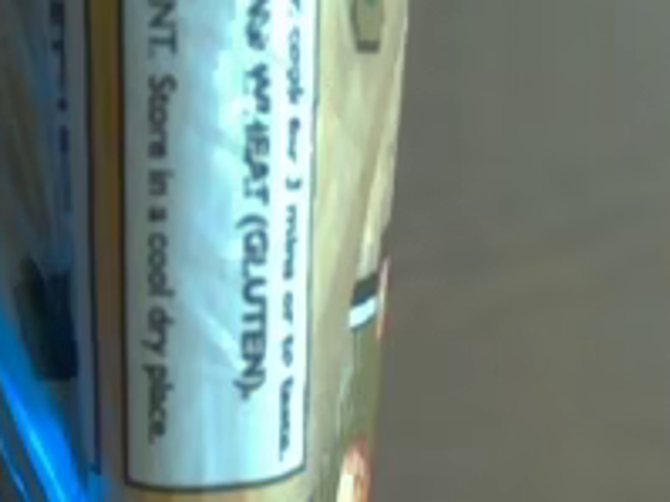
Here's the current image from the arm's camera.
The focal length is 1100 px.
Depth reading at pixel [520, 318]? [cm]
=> The distance between the lens and pixel [520, 318] is 22.1 centimeters.
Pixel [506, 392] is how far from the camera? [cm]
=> The camera's distance to pixel [506, 392] comes out to 22.5 centimeters.
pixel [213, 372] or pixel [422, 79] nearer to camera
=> The nearer to the camera, of pixel [213, 372] and pixel [422, 79], is pixel [213, 372].
